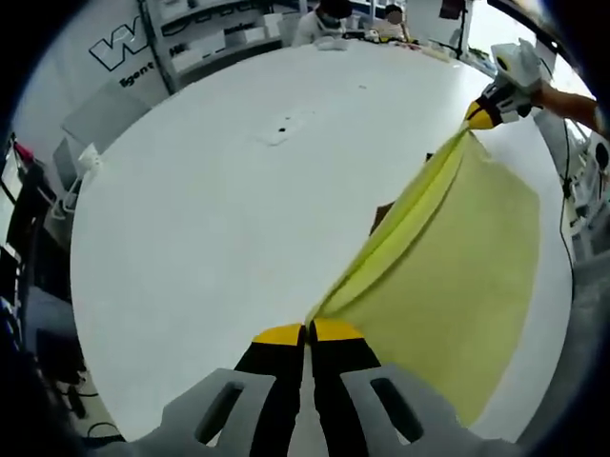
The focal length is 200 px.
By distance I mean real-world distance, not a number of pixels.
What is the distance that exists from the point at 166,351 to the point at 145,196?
8.67 inches

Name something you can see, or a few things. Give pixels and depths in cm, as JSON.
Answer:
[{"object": "yellow garment", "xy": [457, 276], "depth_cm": 12.6}]

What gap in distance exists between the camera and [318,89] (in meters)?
0.33

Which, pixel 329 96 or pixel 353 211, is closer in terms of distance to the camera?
pixel 353 211

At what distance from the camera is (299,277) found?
0.16m

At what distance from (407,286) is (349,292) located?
0.04 metres

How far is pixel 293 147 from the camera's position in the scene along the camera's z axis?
0.790ft

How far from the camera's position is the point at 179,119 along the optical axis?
1.123 ft

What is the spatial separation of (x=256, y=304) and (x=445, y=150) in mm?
266

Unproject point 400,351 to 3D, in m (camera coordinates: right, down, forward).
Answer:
(0.063, 0.085, 0.109)

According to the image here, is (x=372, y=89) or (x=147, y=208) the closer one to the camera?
(x=147, y=208)

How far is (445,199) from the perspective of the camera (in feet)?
0.54

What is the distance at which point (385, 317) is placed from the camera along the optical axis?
12.3cm

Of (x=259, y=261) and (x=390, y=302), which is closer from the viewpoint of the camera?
(x=390, y=302)

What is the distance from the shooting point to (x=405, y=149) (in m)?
0.23

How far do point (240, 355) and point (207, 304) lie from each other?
0.175 ft

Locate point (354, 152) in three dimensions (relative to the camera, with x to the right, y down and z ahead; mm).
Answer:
(55, -91, 229)

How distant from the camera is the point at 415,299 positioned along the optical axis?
125mm
